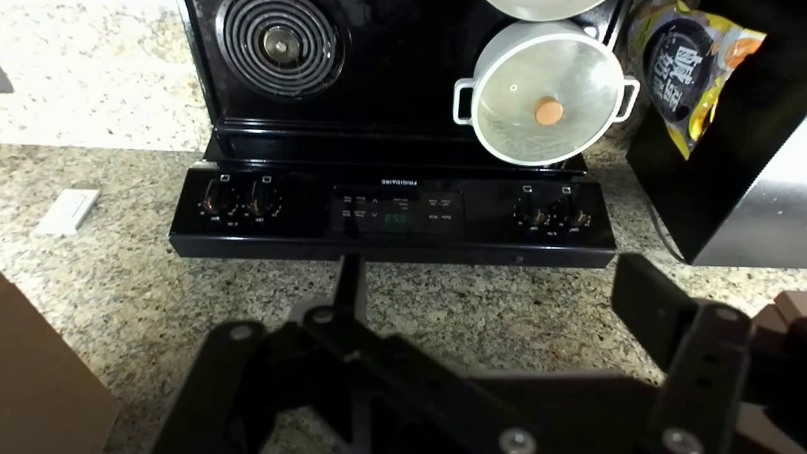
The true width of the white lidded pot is 25.2 cm.
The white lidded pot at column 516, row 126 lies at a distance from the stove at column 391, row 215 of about 27.2 cm.
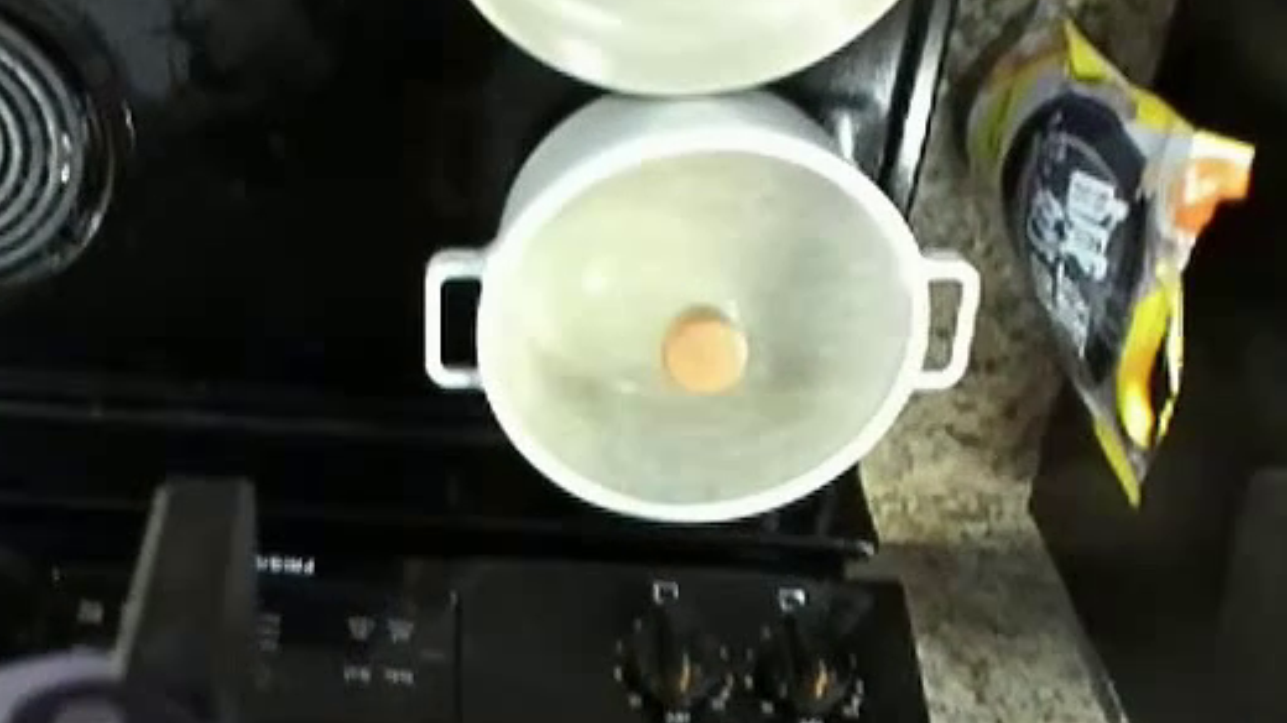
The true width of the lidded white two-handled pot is 24.1 cm.
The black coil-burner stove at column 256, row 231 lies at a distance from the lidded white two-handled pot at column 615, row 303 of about 23.9 cm.
